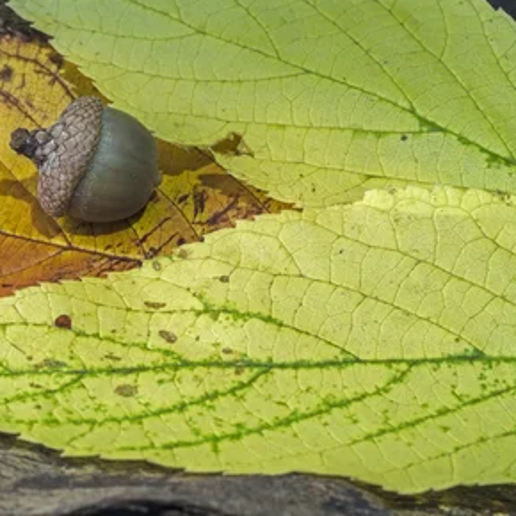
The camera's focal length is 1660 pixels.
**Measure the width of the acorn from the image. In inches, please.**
0.6

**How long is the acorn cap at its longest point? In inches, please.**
0.7

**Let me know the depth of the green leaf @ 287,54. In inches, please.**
8.7

